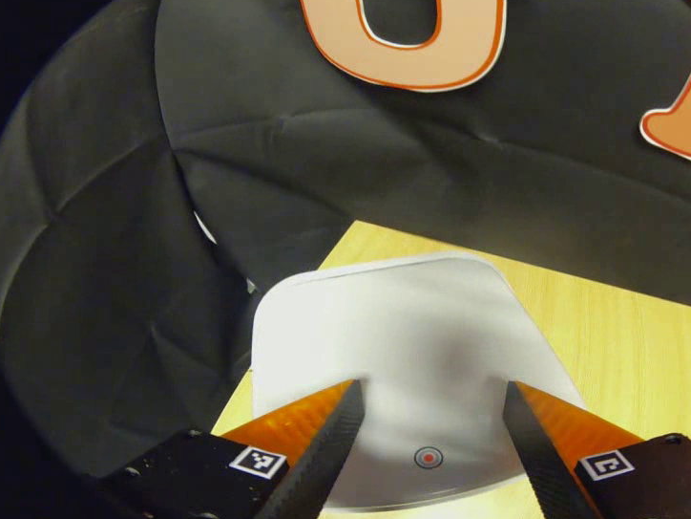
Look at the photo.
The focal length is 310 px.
Query: In the actual world, pixel (410,54) is how far from pixel (298,227)? (Unit: centimeters)
Result: 46.5 cm.
Query: In the actual world, pixel (224,273) is how far from pixel (195,235)? (Unit: centimeters)
Result: 14.8 cm.
Query: In the actual world, pixel (495,216) is how far from pixel (297,90)? (Unit: centimeters)
Result: 37.7 cm.
Query: How far off is pixel (224,273) from whoever took this picture? (Unit: centimeters)
Result: 78.8 cm.
Query: I'd like to know which is nearer the camera: pixel (495,216) or pixel (195,235).
Result: Pixel (495,216).
Query: Of pixel (298,227) and pixel (297,90), which is a longer way from the camera?
Result: Pixel (298,227).
Query: Depth ordering question: pixel (410,54) in front of pixel (377,246) relative to the camera?
Result: Yes.
